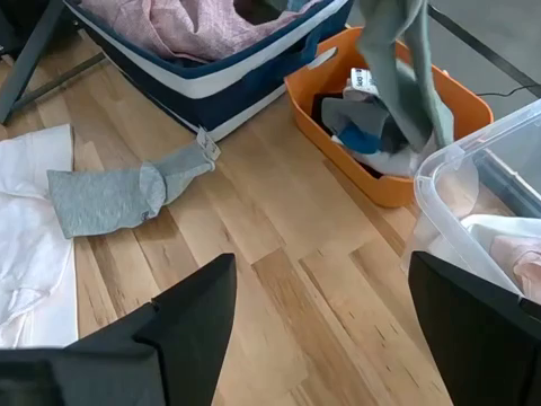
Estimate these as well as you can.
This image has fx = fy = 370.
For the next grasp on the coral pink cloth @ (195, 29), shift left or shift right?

Left.

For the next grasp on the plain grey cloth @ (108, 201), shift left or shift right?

Left.

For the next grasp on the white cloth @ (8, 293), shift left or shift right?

Left.

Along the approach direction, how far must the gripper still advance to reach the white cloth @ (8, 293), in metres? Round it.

About 0.20 metres.

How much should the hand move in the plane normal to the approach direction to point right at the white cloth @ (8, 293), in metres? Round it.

Left: 0.29 metres; down: 0.15 metres.

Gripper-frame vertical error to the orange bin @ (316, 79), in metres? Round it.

Up: 0.04 metres.

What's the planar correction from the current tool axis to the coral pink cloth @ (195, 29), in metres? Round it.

Left: 0.11 metres; up: 0.09 metres.

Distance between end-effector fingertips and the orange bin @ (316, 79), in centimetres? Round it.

About 38 centimetres.

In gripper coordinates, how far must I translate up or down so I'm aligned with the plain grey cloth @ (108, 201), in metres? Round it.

Down: 0.08 metres.

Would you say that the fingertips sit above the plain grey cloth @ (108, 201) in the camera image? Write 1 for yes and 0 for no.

0.

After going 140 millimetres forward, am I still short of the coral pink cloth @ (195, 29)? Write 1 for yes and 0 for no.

1

